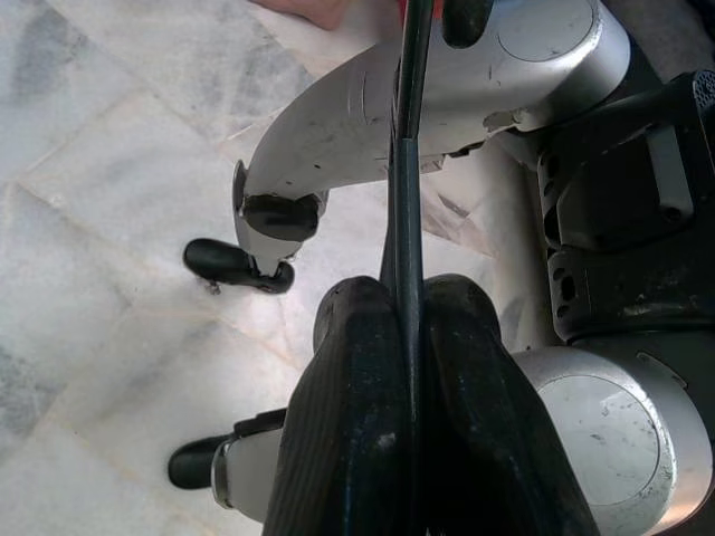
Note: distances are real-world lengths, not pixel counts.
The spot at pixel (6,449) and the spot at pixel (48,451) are 1.8 inches apart.
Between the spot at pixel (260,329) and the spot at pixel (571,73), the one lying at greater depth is the spot at pixel (260,329).
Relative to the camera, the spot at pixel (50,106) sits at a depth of 28.3 inches.
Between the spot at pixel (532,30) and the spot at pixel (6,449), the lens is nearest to the spot at pixel (532,30).
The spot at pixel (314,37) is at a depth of 39.6 inches.
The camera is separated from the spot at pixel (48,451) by 23.6 inches.
